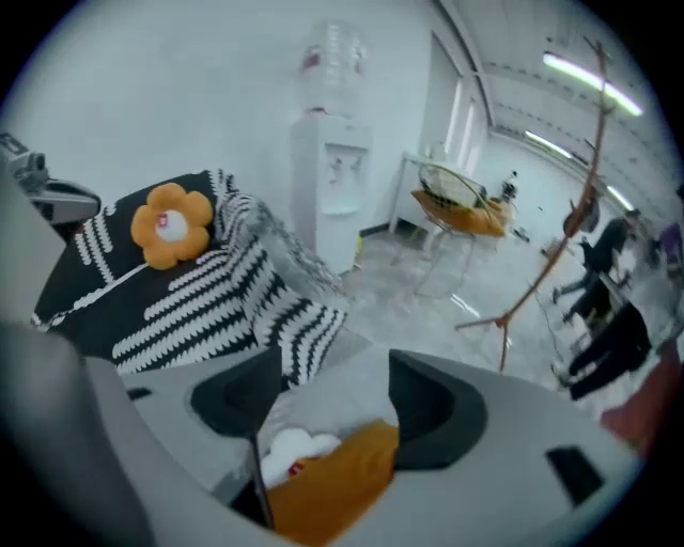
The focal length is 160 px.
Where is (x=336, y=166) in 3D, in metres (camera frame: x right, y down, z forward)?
(0.004, -0.447, 0.602)

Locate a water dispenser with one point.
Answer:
[332,183]

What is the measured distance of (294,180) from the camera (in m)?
0.746

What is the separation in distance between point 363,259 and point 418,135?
4.272 feet

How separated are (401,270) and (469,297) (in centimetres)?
60.3

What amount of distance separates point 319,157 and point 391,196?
1.095 metres

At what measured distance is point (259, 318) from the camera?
0.266 m

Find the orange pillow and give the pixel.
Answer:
(332, 486)

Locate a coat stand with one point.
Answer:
[566, 236]

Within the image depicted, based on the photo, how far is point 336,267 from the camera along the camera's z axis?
1.011 meters

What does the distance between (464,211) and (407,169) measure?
0.899 metres

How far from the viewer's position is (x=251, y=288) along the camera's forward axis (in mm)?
288

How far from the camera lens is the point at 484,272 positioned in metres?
1.339

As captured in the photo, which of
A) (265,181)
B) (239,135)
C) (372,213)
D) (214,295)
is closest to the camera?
(214,295)

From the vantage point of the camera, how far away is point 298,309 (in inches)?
11.23

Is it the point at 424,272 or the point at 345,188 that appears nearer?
the point at 345,188

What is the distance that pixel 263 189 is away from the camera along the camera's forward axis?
0.720 m

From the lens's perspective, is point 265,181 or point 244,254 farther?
point 265,181

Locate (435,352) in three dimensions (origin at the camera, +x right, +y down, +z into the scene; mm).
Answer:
(521, 410, 714)

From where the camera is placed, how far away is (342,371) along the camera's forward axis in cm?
62.2
